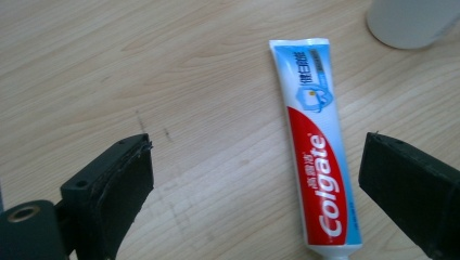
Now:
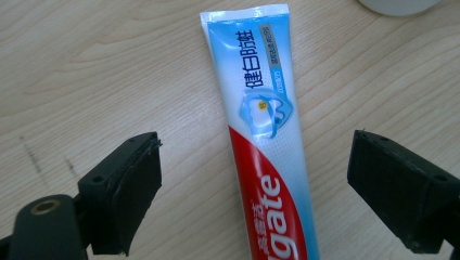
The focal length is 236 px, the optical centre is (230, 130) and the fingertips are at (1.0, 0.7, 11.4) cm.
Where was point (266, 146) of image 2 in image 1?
[314, 117]
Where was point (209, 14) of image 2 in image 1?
[276, 41]
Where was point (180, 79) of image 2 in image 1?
[250, 81]
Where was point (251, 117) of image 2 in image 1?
[303, 99]
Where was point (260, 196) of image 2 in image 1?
[310, 148]
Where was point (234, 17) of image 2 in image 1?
[292, 44]
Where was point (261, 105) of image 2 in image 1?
[311, 93]
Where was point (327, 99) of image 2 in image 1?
[356, 100]
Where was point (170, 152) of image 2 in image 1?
[240, 128]
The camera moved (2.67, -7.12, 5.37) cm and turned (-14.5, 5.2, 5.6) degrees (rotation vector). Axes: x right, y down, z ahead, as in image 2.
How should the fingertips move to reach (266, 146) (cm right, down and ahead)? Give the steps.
In image 1: (314, 117)
Lens distortion: small
Without the rotation = (314, 117) rotated by (14.5, -5.2, -5.6) degrees = (289, 49)
Disparity in y = 49 − 146 = -97 px
Pixels from centre = 49 − 130 = -81 px
Depth = (focal length × move down − pixels from centre × move ahead) / disparity = (236 × (-7.12) − (-81) × 5.37) / (-97) = (-1680.32 − (-434.97)) / (-97) = -1245.35 / (-97) = 12.8 cm
Right of the camera = (x − centre x) × depth / focal length = (266 − 230) × 12.8 / 236 = 2.0 cm
Down from the camera = (y − centre y) × depth / focal length = (146 − 130) × 12.8 / 236 = 0.9 cm
From the fingertips = (right, down, depth) − fingertips = (2.0, 0.9, 12.8) − (1.0, 0.7, 11.4) = (1.0, 0.2, 1.4) cm
Is that point where the fingertips would close? maybe
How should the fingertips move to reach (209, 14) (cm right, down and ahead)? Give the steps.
In image 1: (276, 41)
Lens distortion: small
Without the rotation = (276, 41) rotated by (14.5, -5.2, -5.6) degrees = (246, -38)
Disparity in y = -38 − 14 = -52 px
Pixels from centre = -38 − 130 = -168 px
Depth = (focal length × move down − pixels from centre × move ahead) / disparity = (236 × (-7.12) − (-168) × 5.37) / (-52) = (-1680.32 − (-902.16)) / (-52) = -778.16 / (-52) = 15.0 cm
Right of the camera = (x − centre x) × depth / focal length = (209 − 230) × 15.0 / 236 = -1.3 cm
Down from the camera = (y − centre y) × depth / focal length = (14 − 130) × 15.0 / 236 = -7.4 cm
From the fingertips = (right, down, depth) − fingertips = (-1.3, -7.4, 15.0) − (1.0, 0.7, 11.4) = (-2.3, -8.1, 3.6) cm
Is that point where the fingertips would close? no
